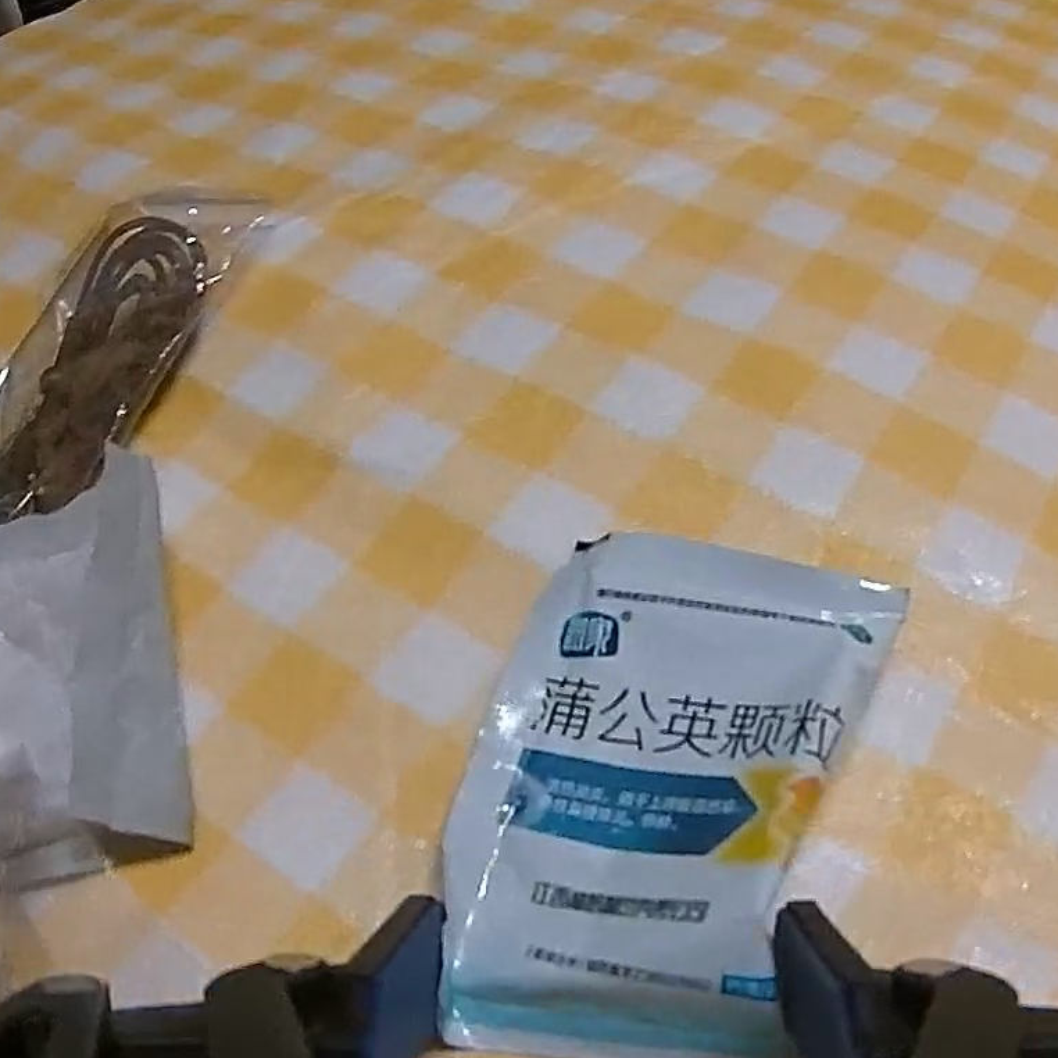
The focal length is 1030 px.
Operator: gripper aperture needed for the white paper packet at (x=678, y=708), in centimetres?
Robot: Maybe 5.6 cm.
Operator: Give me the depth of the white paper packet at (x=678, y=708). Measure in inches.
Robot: Close to 6.8 in.
